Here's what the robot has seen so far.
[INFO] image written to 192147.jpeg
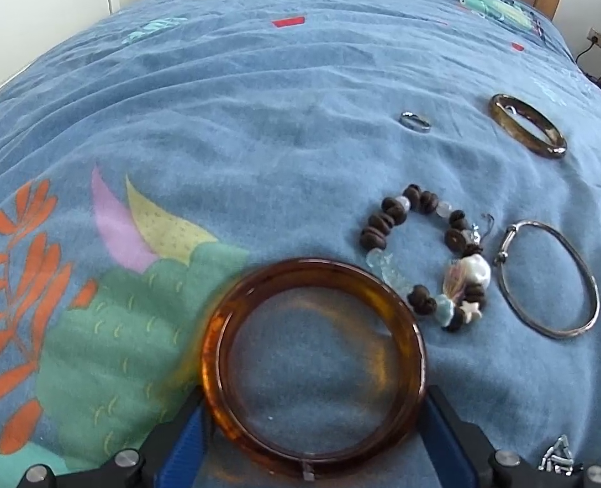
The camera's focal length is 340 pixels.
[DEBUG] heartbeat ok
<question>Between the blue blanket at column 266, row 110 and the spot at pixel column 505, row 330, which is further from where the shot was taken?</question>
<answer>The blue blanket at column 266, row 110.</answer>
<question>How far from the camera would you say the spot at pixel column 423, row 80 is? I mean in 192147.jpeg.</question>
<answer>9.5 inches.</answer>
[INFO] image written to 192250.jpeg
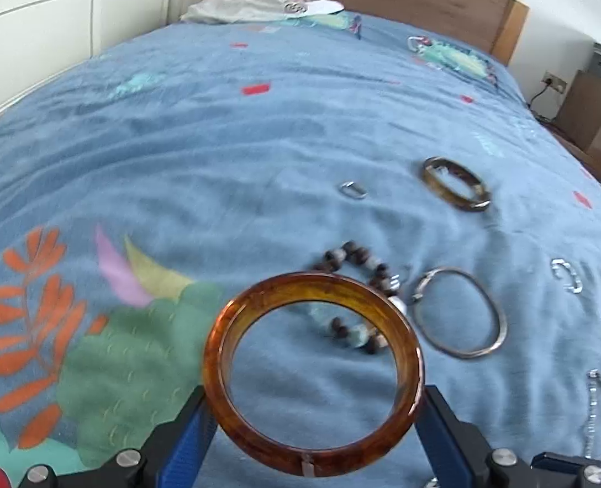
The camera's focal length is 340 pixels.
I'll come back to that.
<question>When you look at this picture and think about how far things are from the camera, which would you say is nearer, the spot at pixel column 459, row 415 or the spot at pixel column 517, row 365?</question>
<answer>The spot at pixel column 459, row 415.</answer>
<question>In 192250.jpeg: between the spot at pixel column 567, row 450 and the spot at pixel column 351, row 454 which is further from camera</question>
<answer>The spot at pixel column 567, row 450.</answer>
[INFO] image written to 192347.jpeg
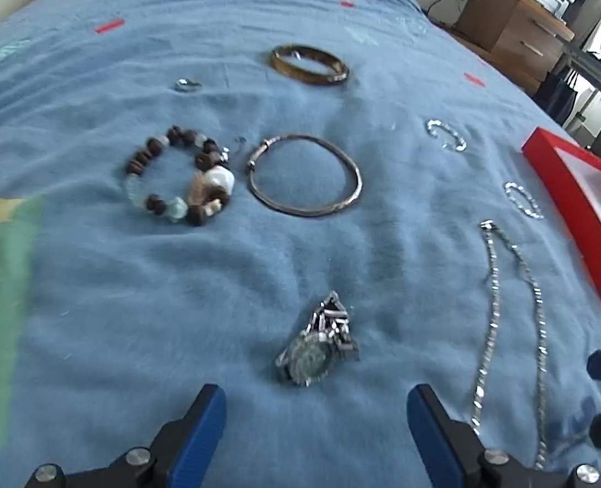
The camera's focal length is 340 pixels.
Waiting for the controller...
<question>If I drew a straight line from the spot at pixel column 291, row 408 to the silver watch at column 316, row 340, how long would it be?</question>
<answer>1.2 inches.</answer>
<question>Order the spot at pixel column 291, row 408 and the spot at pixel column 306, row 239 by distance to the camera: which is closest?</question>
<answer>The spot at pixel column 291, row 408.</answer>
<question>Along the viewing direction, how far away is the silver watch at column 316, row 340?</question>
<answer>5.4 inches.</answer>
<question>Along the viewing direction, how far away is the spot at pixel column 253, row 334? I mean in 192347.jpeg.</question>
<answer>5.3 inches.</answer>
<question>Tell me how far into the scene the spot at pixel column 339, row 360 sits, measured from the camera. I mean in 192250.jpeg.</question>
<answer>6.4 inches.</answer>
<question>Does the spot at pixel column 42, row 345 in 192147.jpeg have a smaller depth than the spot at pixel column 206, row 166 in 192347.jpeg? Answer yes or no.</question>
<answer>Yes.</answer>
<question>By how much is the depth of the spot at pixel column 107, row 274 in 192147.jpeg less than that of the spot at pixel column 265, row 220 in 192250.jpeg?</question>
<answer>3.9 inches.</answer>
